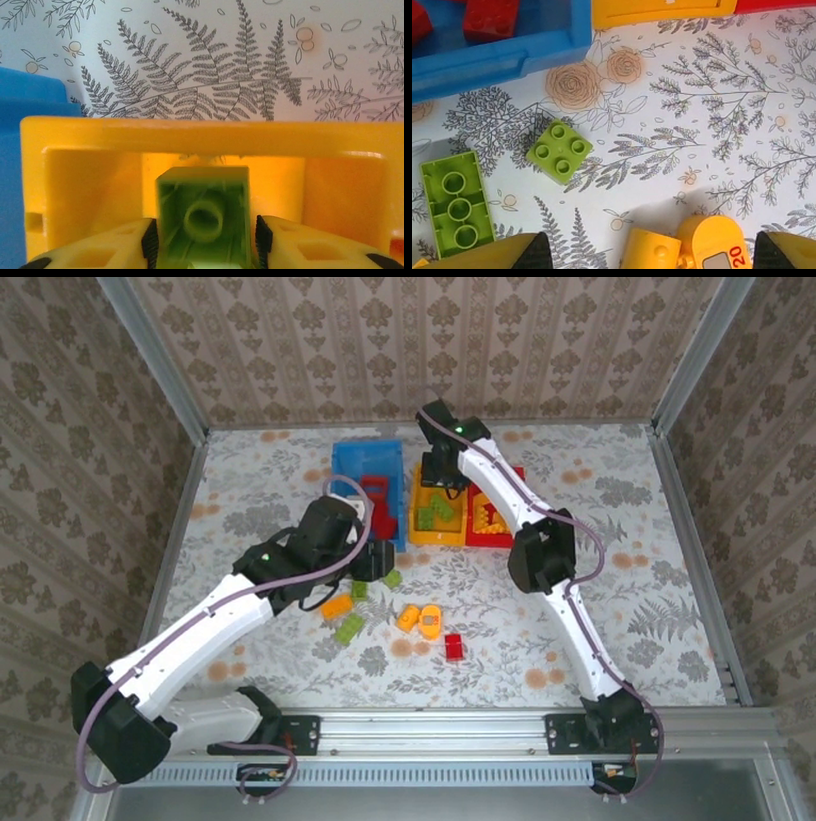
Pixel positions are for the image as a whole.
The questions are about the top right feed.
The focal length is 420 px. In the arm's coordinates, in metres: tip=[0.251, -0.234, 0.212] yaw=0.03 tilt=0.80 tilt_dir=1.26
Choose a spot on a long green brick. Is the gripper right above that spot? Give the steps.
Long green brick: at (456, 201)
Going straight down, the gripper lands at: (554, 235)
Offset right in the image ≈ -0.060 m
Offset up in the image ≈ 0.021 m
Image right, in the arm's axes = (cos(yaw), sin(yaw)) = (cos(0.03), sin(0.03)) = (1.000, 0.030)
Image up, in the arm's axes = (-sin(yaw), cos(yaw)) = (-0.030, 1.000)
Move = offset right × image right + offset up × image up = -0.060 × (1.000, 0.030) + 0.021 × (-0.030, 1.000) = (-0.061, 0.019) m
Goal = tip + move = (0.251, -0.234) + (-0.061, 0.019) = (0.190, -0.215) m
Length of the move = √((-0.061)² + 0.019²) = 0.064 m
Lined up (within 0.02 m)? 0.064 ≥ 0.02, so no
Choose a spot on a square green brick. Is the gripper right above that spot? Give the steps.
Square green brick: at (558, 150)
Going straight down, the gripper lands at: (554, 235)
Offset right in the image ≈ -0.002 m
Offset up in the image ≈ 0.052 m
Image right, in the arm's axes = (cos(yaw), sin(yaw)) = (cos(0.03), sin(0.03)) = (1.000, 0.030)
Image up, in the arm's axes = (-sin(yaw), cos(yaw)) = (-0.030, 1.000)
Move = offset right × image right + offset up × image up = -0.002 × (1.000, 0.030) + 0.052 × (-0.030, 1.000) = (-0.004, 0.052) m
Goal = tip + move = (0.251, -0.234) + (-0.004, 0.052) = (0.247, -0.182) m
Length of the move = √((-0.004)² + 0.052²) = 0.052 m
Lined up (within 0.02 m)? 0.052 ≥ 0.02, so no
